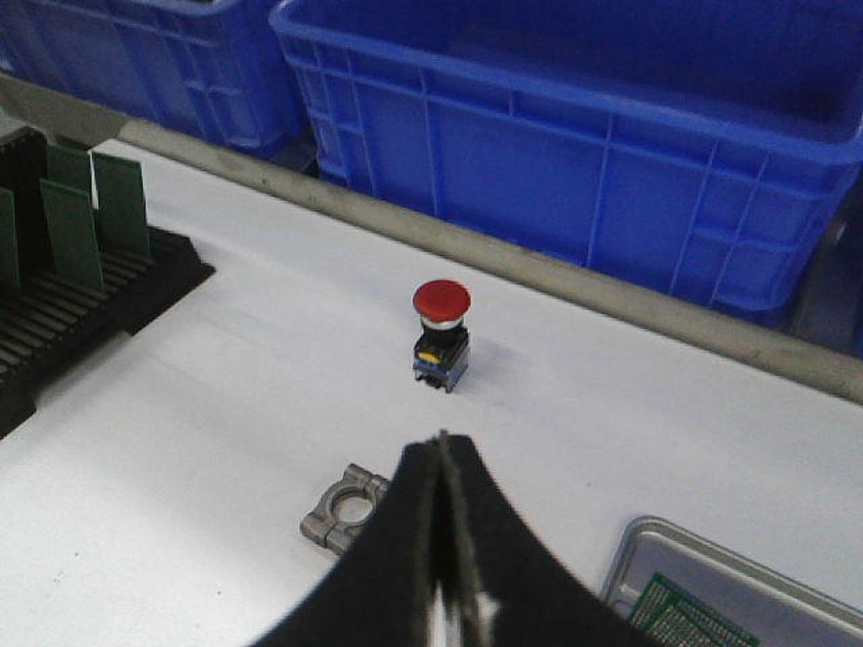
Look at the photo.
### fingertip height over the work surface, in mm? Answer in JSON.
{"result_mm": 271}

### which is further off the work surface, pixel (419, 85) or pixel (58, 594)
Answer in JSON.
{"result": "pixel (419, 85)"}

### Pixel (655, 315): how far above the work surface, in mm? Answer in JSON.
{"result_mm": 17}

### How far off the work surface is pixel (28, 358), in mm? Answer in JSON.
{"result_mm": 33}

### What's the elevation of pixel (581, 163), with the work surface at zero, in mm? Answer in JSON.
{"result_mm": 130}

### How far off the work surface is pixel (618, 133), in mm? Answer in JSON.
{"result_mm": 161}

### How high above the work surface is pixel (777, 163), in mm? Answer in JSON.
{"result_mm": 166}

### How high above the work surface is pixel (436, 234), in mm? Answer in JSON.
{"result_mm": 24}

